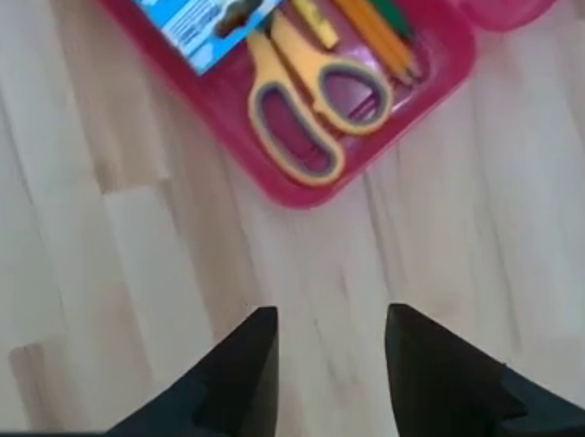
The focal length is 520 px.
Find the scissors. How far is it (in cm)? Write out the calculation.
Location: (313, 64)
Edge pixels: (262, 144), (334, 56)
Span in the image = √((334 - 262)² + (144 - 56)²) = 114 px
Physical span ≈ 6.4 cm
Distance = focal length × physical span / span in the image = 520 × 6.4 / 114 = 29.2 cm
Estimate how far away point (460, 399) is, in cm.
7.1
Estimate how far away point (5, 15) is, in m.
0.305
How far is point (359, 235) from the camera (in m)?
0.312
